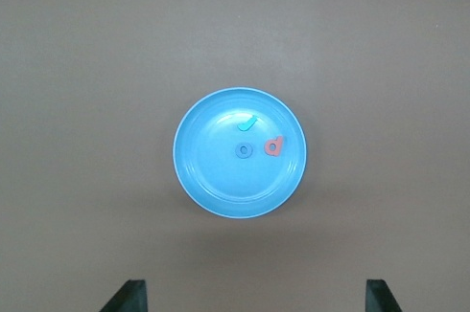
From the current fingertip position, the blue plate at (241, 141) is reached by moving 5 centimetres left, 4 centimetres up and 41 centimetres forward.
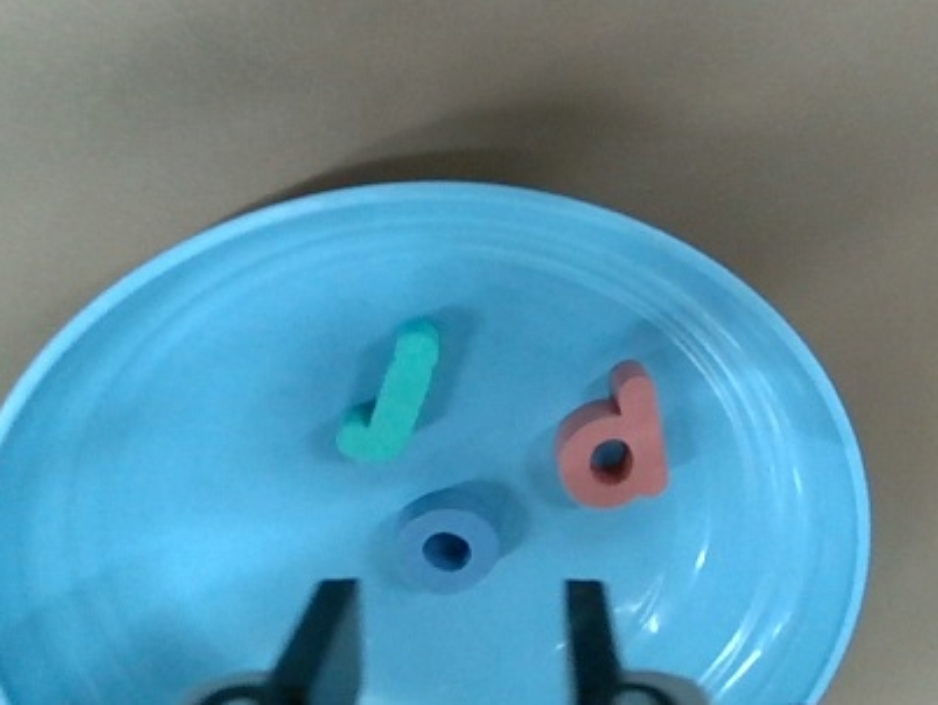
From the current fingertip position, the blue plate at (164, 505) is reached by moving 7 centimetres left, 1 centimetre up and 4 centimetres forward.
